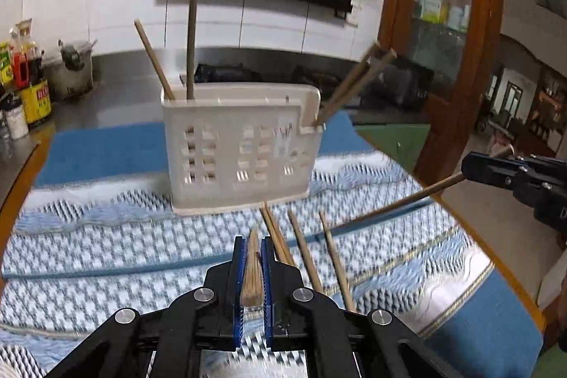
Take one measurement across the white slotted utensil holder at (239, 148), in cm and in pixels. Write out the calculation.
True size ≈ 15.8 cm
Opposite edges: (239, 83), (250, 207)
Size in the image = √((250 − 239)² + (207 − 83)²) = 124 px
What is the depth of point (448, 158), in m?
1.055
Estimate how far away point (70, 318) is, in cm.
17.1
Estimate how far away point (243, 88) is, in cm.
30.1
